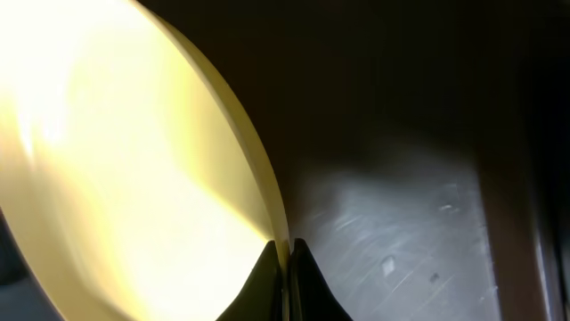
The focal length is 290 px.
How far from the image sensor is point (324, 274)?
5.46 inches

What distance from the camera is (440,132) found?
0.350 feet

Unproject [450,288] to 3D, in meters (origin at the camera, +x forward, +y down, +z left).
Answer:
(0.119, 0.054, -0.070)

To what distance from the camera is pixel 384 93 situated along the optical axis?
0.110m

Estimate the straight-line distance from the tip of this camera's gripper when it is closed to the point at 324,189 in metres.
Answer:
0.044

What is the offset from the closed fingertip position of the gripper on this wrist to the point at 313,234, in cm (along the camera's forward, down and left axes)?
(4.1, 0.1, -1.5)

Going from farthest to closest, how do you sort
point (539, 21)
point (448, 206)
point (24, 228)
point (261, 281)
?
point (24, 228)
point (448, 206)
point (539, 21)
point (261, 281)

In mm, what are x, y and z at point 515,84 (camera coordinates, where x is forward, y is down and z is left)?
(95, -25, -78)

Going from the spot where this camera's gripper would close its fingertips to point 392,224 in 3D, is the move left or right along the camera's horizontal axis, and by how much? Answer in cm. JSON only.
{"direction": "right", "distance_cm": 4.6}

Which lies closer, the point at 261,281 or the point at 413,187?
the point at 261,281

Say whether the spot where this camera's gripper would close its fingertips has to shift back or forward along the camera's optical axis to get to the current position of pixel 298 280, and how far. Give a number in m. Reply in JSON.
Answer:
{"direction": "back", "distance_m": 0.028}

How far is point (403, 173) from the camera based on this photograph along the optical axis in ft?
0.377

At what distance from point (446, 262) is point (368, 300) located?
40 millimetres

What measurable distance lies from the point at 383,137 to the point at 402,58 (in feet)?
0.099

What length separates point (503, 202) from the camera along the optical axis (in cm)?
10.4

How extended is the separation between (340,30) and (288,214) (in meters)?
0.082

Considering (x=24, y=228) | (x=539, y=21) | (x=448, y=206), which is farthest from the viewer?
(x=24, y=228)

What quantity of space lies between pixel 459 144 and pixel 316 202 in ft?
0.200

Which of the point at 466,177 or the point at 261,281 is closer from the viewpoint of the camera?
the point at 261,281

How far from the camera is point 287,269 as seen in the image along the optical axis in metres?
0.078

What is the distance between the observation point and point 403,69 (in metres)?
0.106

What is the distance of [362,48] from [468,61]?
0.119 ft

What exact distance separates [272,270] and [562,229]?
0.104 meters

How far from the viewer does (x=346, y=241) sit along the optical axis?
0.428 ft

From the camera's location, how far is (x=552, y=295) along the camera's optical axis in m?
0.106

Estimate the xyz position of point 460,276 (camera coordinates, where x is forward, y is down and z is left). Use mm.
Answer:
(116, 48, -72)
